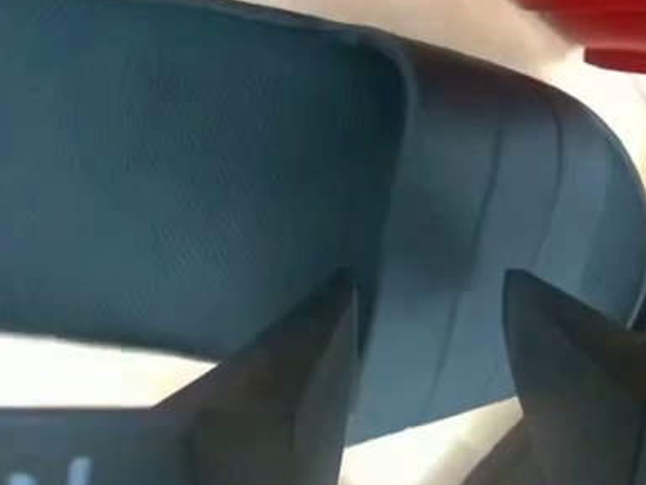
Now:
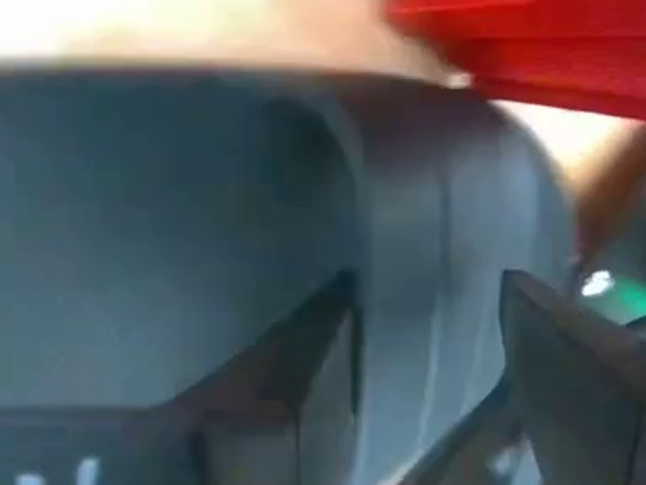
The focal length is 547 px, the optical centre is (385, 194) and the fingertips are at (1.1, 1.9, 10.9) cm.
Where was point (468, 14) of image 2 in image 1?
out of view
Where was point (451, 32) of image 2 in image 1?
[571, 8]
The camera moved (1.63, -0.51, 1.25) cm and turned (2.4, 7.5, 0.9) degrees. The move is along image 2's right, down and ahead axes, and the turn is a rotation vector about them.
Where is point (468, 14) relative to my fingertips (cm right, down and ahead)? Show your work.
Match in image 1: out of view, so can't triangulate
Depth by eye: about 12.9 cm
Right of the camera = (x - centre x) * depth / focal length = (468 - 385) * 12.9 / 547 = 2.0 cm
Down from the camera = (y - centre y) * depth / focal length = (14 - 194) * 12.9 / 547 = -4.2 cm
Offset = (right, down, depth) - fingertips = (2.0, -4.2, 12.9) - (1.1, 1.9, 10.9) = (0.9, -6.1, 2.0) cm
Between the fingers? no
